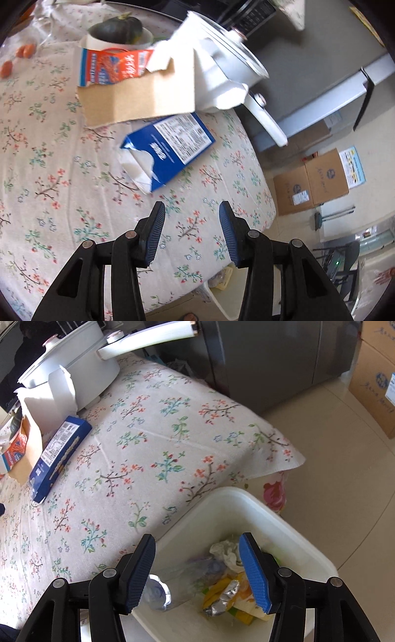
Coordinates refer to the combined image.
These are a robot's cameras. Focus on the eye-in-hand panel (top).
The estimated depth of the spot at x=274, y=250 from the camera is 0.064 m.
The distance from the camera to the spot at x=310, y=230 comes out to 1.532 m.
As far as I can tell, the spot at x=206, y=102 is 0.306 m from the camera.
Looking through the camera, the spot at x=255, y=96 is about 0.345 m away.
